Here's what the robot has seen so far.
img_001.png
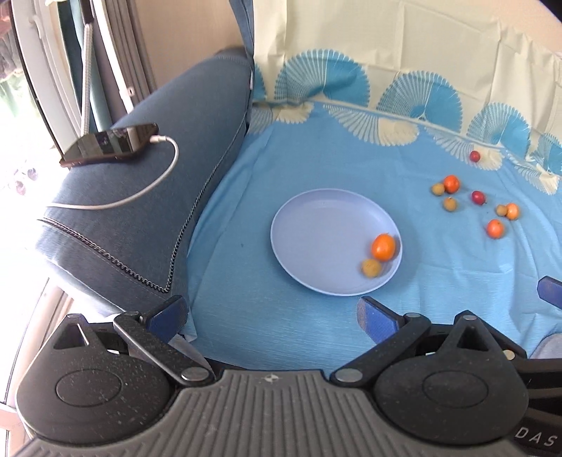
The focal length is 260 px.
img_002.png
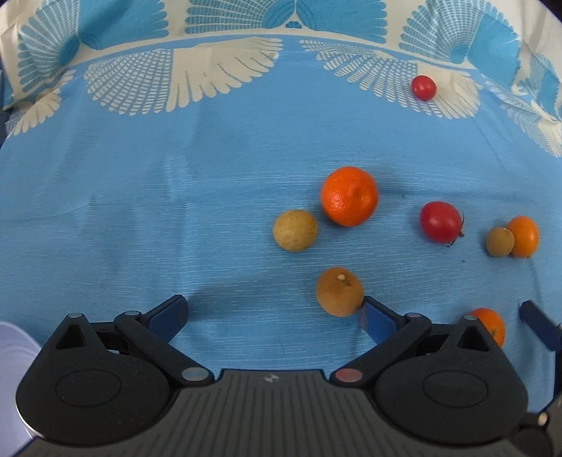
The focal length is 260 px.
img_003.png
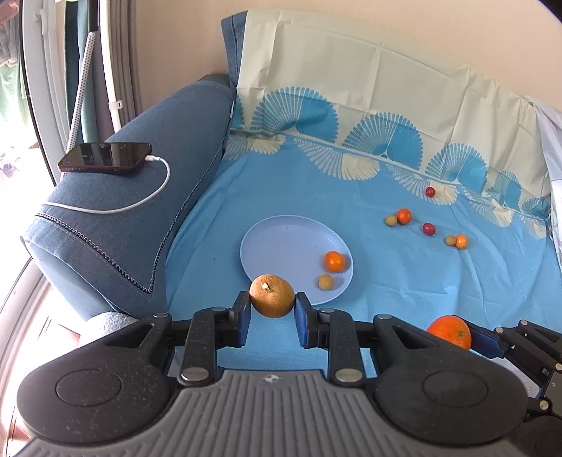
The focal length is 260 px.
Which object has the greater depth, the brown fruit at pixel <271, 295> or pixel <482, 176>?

Pixel <482, 176>.

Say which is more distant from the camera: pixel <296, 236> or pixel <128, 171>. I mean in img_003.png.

Pixel <296, 236>.

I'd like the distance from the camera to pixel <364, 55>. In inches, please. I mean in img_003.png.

Roughly 22.8 inches.

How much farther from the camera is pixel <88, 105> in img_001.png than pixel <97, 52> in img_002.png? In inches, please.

11.4 inches.

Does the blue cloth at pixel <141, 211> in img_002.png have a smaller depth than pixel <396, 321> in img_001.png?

No.

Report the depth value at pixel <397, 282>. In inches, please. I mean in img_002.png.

Roughly 6.0 inches.

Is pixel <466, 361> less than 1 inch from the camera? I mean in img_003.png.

No.

